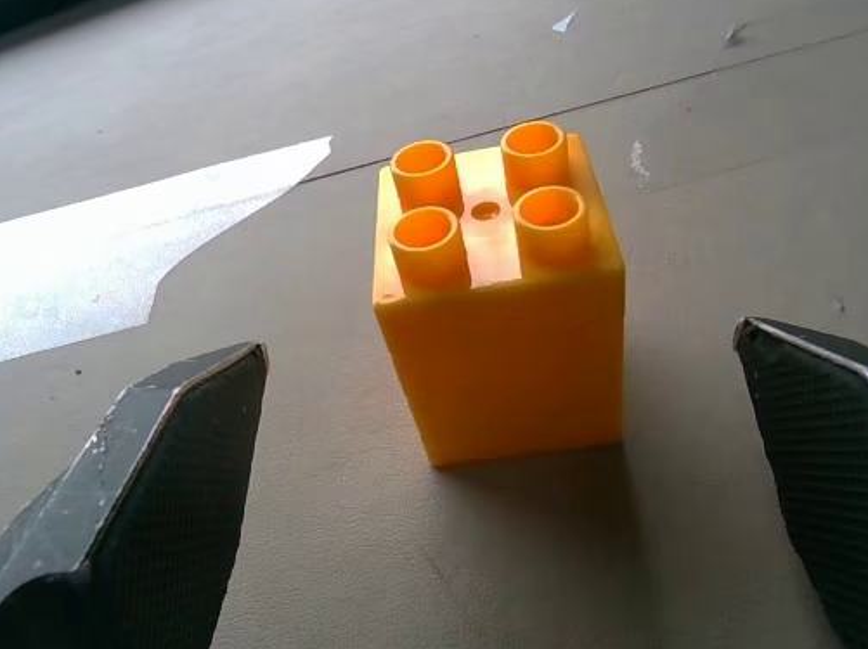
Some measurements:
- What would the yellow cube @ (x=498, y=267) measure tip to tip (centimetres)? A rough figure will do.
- 5 centimetres or so.
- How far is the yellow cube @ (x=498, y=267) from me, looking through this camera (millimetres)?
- Depth: 89 millimetres.
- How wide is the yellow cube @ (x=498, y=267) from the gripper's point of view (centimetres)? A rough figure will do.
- 3 centimetres or so.
